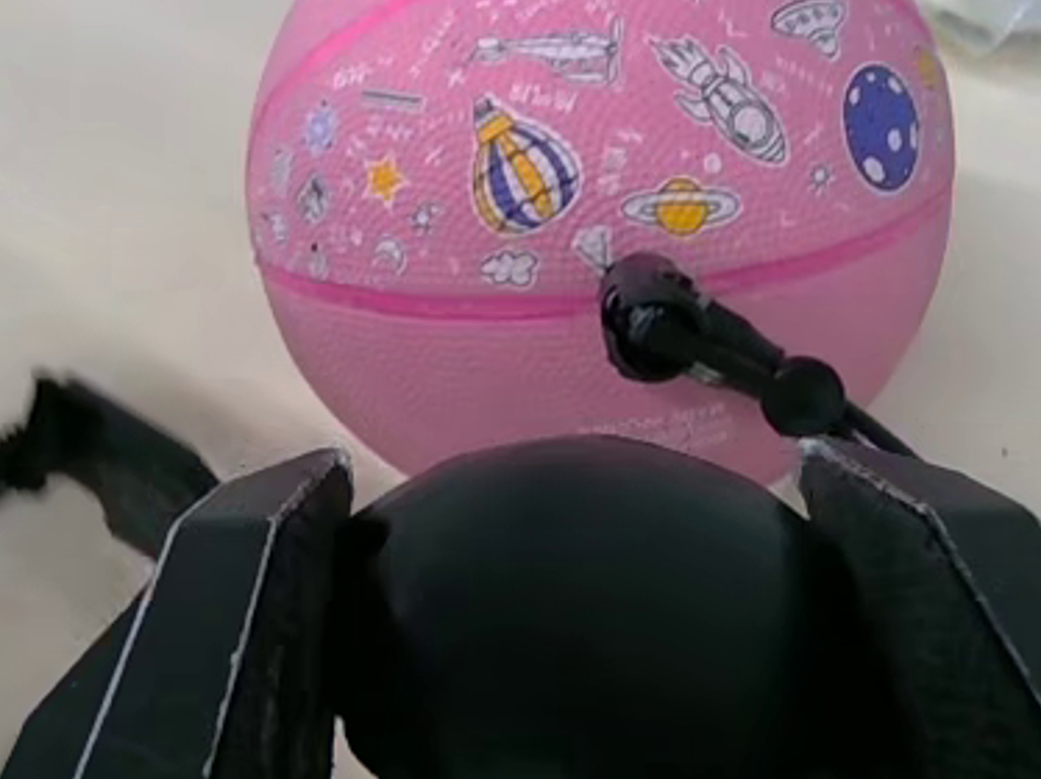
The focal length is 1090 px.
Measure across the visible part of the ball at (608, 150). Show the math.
True size ≈ 16.9 cm
Edge pixels: (252, 142), (953, 158)
Apparent size = √((953 − 252)² + (158 − 142)²) = 701 px
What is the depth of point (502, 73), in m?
0.223
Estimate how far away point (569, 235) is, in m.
0.222
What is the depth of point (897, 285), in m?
0.251
